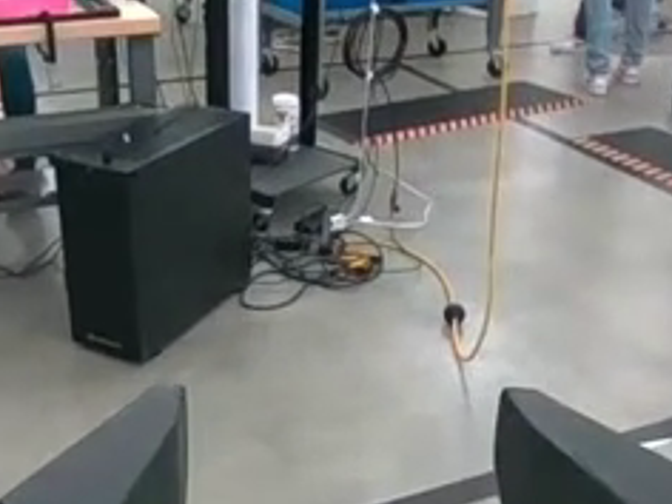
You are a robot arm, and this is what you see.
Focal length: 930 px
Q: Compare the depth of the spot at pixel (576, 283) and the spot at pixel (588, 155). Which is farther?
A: The spot at pixel (588, 155).
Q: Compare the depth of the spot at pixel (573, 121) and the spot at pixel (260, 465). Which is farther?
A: The spot at pixel (573, 121).
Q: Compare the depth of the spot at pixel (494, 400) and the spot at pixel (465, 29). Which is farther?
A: The spot at pixel (465, 29).
